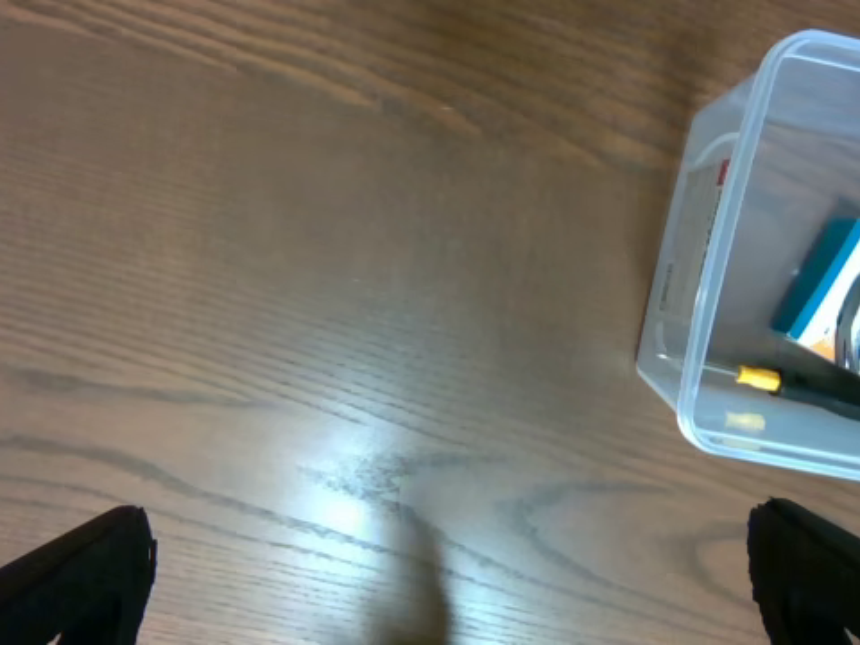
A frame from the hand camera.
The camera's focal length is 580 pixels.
(1) my fingertips and the screwdriver near 846,395: how far apart? In m, please. Roughly is fine.
Solution: Something like 0.35 m.
